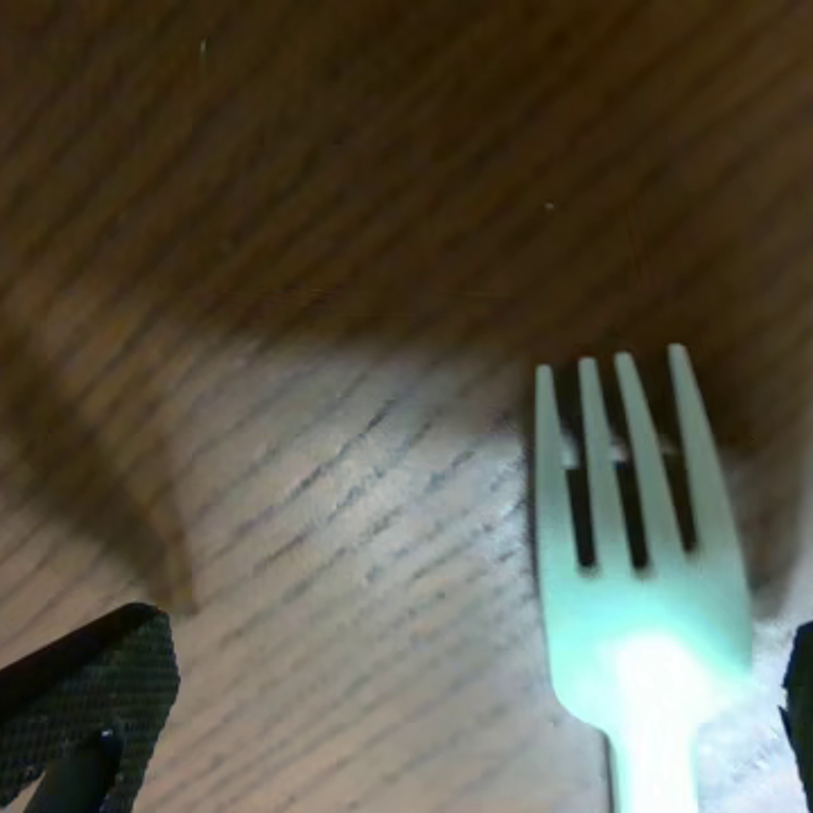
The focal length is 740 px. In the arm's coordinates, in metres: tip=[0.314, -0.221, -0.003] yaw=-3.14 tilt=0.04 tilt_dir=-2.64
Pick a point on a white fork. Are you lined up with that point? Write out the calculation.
White fork: at (637, 590)
Where the gripper would land: (471, 626)
Gap right in the image ≈ 0.020 m
Gap up in the image ≈ 0.015 m
Image right, in the arm's axes = (cos(yaw), sin(yaw)) = (cos(-3.14), sin(-3.14)) = (-1.000, -0.002)
Image up, in the arm's axes = (-sin(yaw), cos(yaw)) = (0.002, -1.000)
Move = gap right * image right + gap up * image up = 0.020 * (-1.000, -0.002) + 0.015 * (0.002, -1.000) = (-0.020, -0.015) m
Goal = tip + move = (0.314, -0.221) + (-0.020, -0.015) = (0.294, -0.236) m
Length of the move = sqrt((-0.020)^2 + (-0.015)^2) = 0.025 m
Lined up (within 0.02 m)? 0.025 >= 0.02, so no
